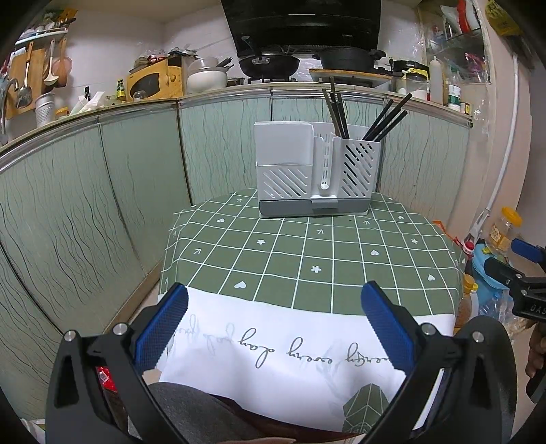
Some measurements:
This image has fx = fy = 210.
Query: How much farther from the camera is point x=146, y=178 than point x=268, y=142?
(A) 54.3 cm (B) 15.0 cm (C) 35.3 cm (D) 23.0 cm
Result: (C)
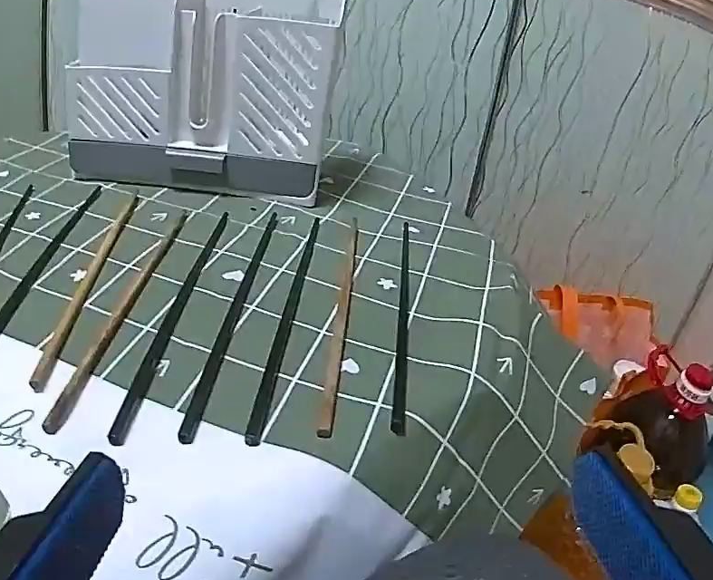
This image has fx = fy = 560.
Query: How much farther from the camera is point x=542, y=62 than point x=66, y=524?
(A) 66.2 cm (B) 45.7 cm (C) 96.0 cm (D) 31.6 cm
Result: (A)
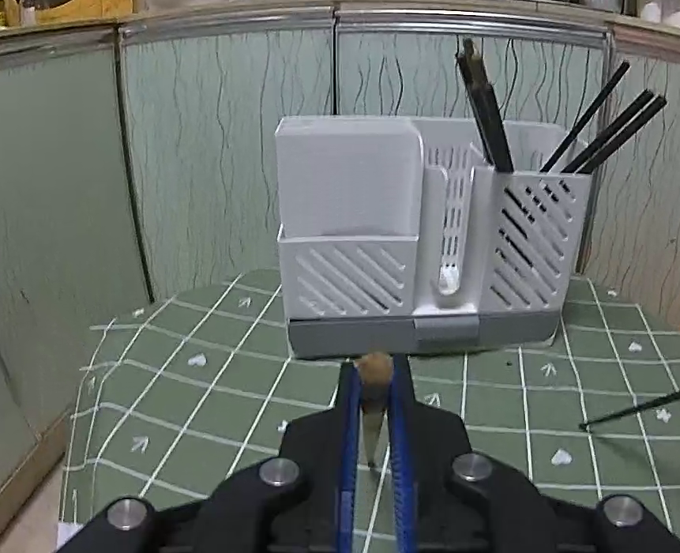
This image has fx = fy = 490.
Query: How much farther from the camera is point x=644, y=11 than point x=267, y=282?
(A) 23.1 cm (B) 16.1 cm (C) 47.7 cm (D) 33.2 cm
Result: (B)
